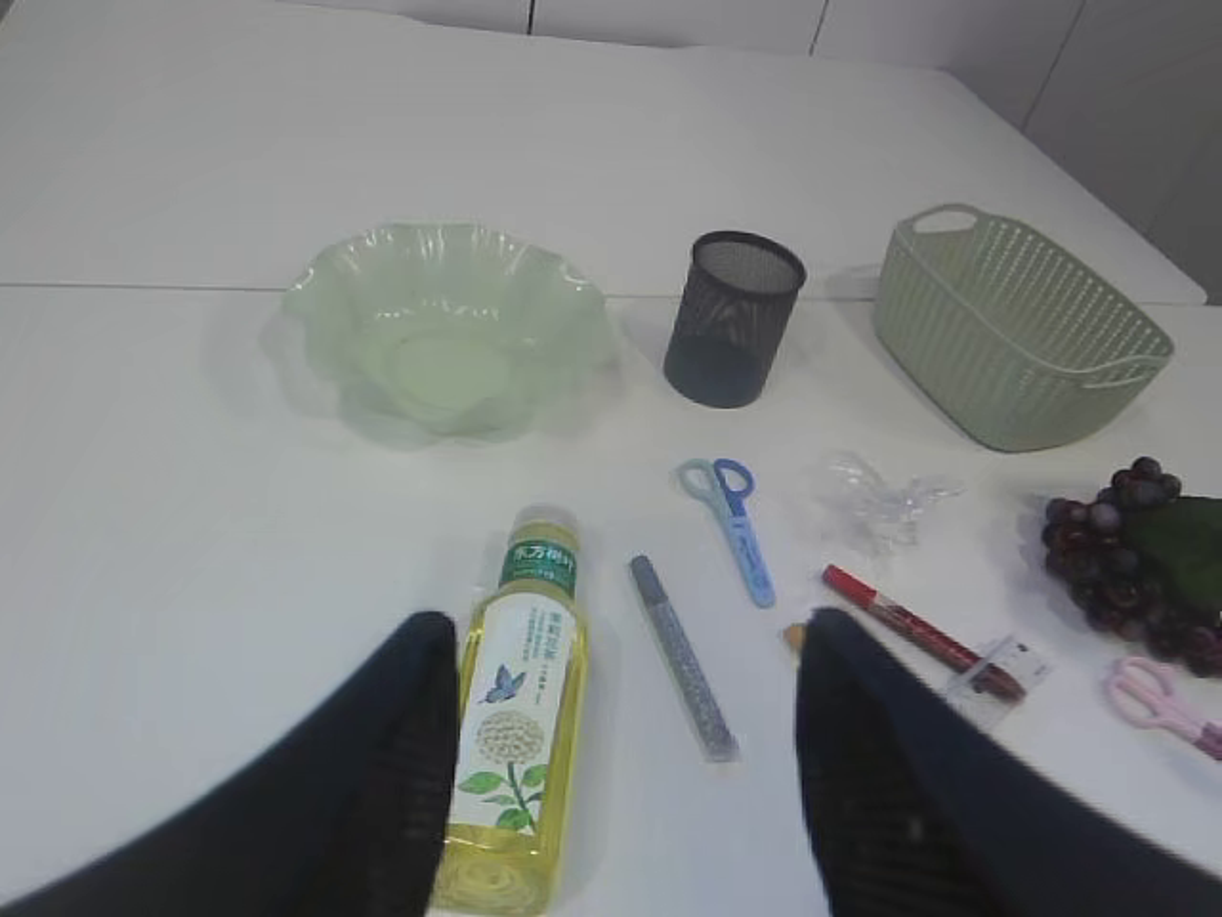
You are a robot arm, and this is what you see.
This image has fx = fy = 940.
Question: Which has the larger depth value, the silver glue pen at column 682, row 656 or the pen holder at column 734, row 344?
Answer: The pen holder is deeper.

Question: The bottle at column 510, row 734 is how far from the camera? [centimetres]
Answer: About 40.4cm from the camera.

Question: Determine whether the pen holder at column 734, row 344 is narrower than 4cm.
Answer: No.

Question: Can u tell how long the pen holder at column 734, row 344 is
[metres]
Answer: Around 0.130m, longest side.

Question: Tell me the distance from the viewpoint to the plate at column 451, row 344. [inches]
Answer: I'd estimate 27.1in.

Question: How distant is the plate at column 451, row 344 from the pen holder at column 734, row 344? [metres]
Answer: I'd say 0.206m.

